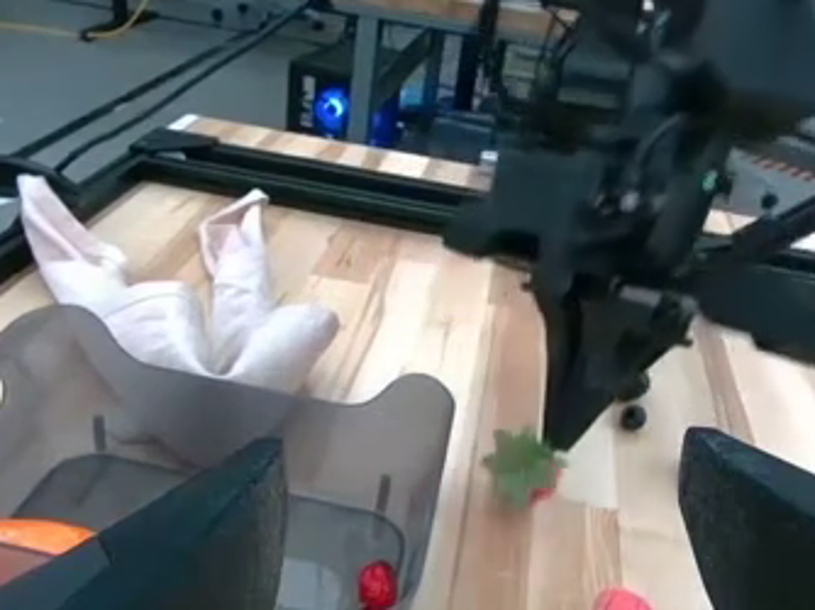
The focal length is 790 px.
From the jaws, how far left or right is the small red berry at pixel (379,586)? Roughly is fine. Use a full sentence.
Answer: For the fingers to line up with the small red berry at pixel (379,586), the hand should shift 2 cm to the left.
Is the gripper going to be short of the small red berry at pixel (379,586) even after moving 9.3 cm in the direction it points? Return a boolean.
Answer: True
